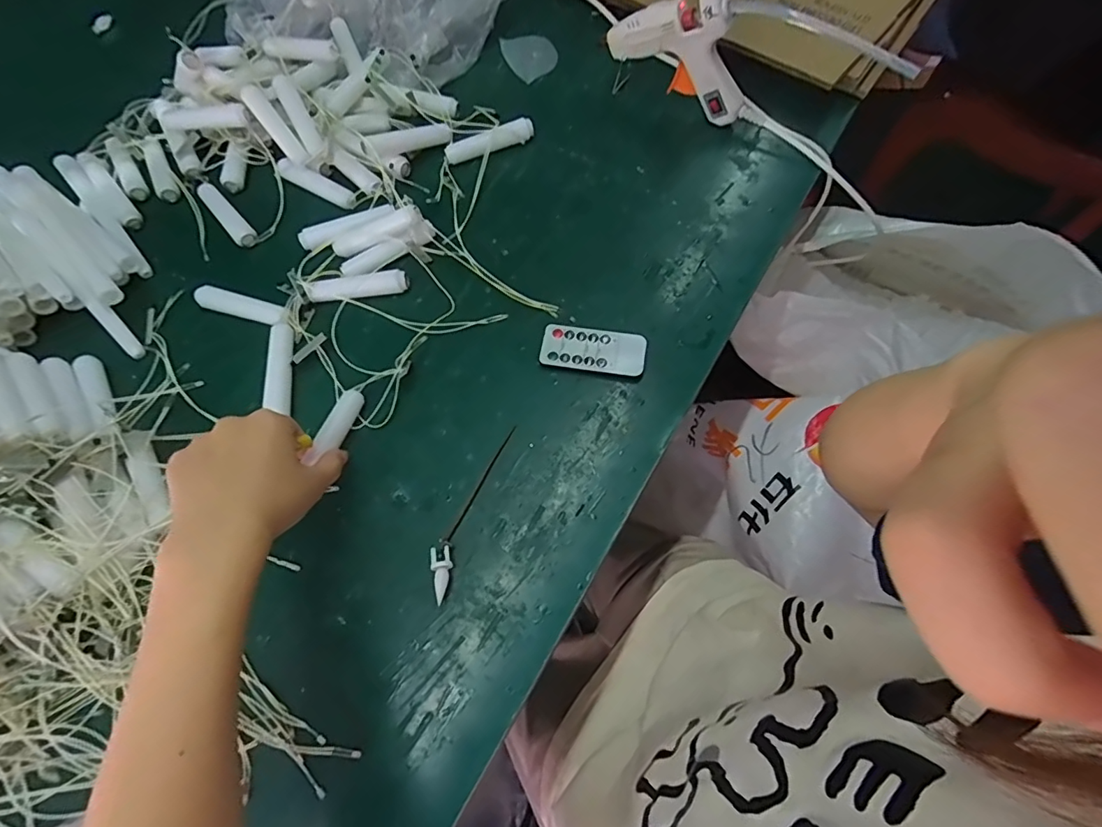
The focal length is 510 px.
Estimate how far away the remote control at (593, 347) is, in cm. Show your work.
Opposite edges: (541, 343), (645, 358)
Real size across the line of sight ≈ 8.5 cm
Size in the image = √((645 − 541)² + (358 − 343)²) = 105 px
Distance from the camera = focal length × real size / size in the image = 510 × 8.5 / 105 = 41.3 cm
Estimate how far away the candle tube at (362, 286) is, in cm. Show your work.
Opposite edges: (306, 294), (406, 280)
Real size across the line of sight ≈ 8.8 cm
Size in the image = √((406 − 306)² + (294 − 280)²) = 101 px
Distance from the camera = focal length × real size / size in the image = 510 × 8.8 / 101 = 44.4 cm
